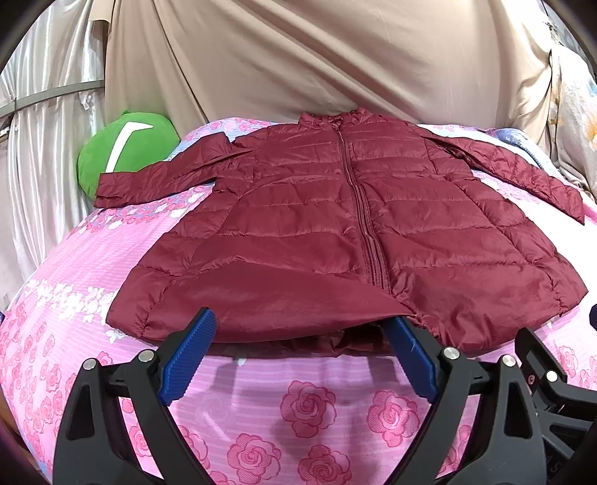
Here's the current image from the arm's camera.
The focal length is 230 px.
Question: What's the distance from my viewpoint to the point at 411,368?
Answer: 0.073 meters

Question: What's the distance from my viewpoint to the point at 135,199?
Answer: 0.468 meters

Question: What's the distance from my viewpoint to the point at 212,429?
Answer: 0.108 meters

